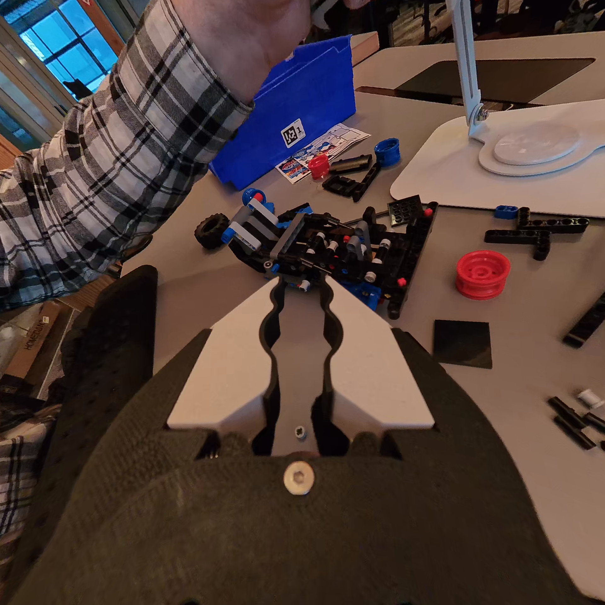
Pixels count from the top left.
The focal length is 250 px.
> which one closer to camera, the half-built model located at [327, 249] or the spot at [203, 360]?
spot at [203, 360]
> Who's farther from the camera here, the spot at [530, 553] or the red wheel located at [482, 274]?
red wheel located at [482, 274]
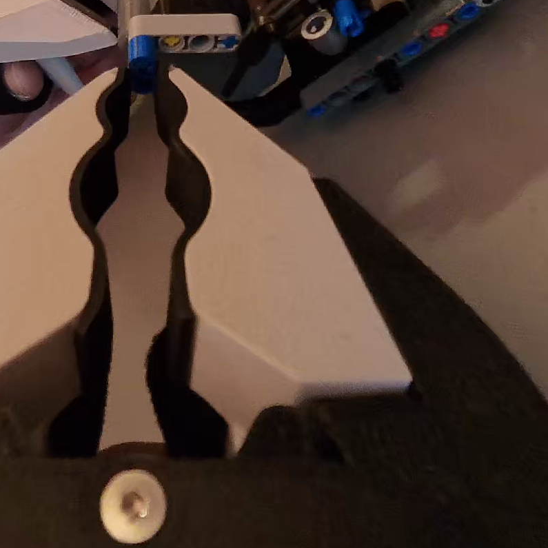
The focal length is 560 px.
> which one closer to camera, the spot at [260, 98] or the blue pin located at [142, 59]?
blue pin located at [142, 59]
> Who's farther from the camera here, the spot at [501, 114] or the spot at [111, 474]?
spot at [501, 114]
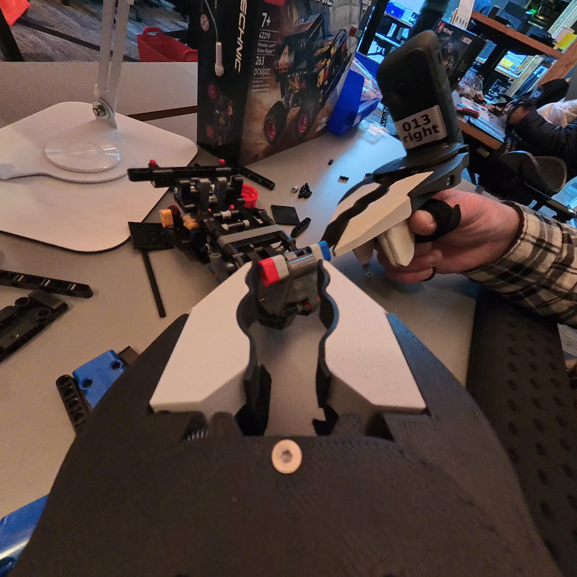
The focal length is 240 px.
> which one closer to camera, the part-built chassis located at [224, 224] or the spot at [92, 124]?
part-built chassis located at [224, 224]
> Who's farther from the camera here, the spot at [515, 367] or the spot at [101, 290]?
spot at [515, 367]
